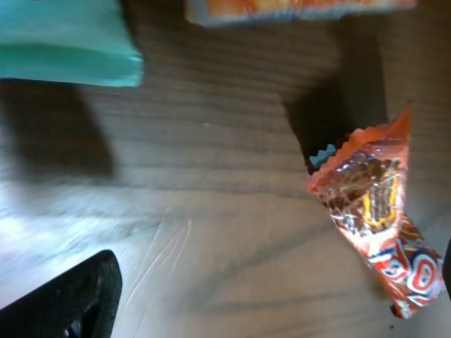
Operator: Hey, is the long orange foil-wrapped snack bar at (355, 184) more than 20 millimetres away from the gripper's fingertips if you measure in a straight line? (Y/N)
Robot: Y
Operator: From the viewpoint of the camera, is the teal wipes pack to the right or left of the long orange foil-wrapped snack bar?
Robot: left
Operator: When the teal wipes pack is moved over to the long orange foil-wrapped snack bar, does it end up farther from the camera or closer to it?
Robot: farther
